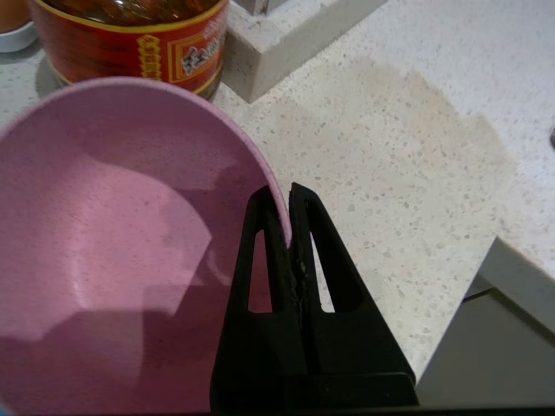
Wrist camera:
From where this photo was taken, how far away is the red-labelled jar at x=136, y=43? approx. 14.7 centimetres
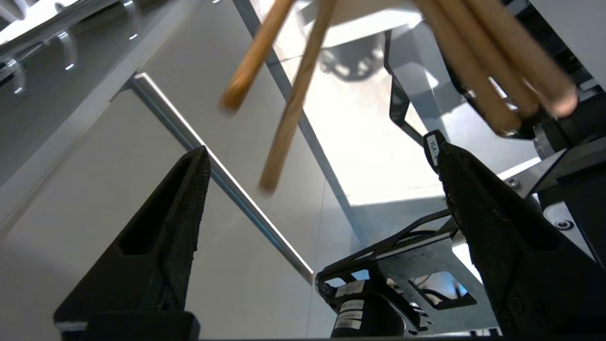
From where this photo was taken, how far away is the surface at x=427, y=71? approx. 52.7 centimetres
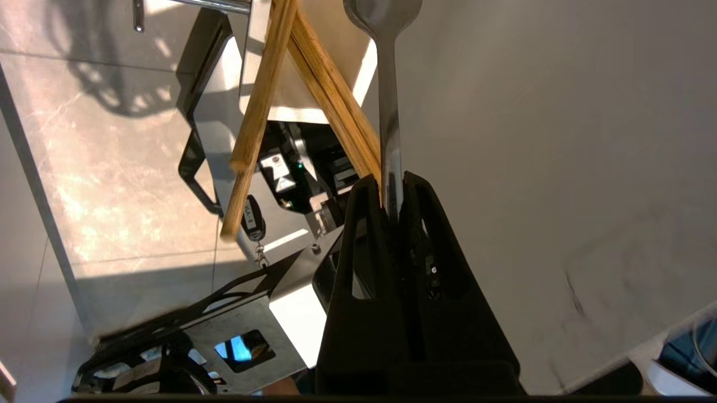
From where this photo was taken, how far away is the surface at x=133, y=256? approx. 106.8 centimetres
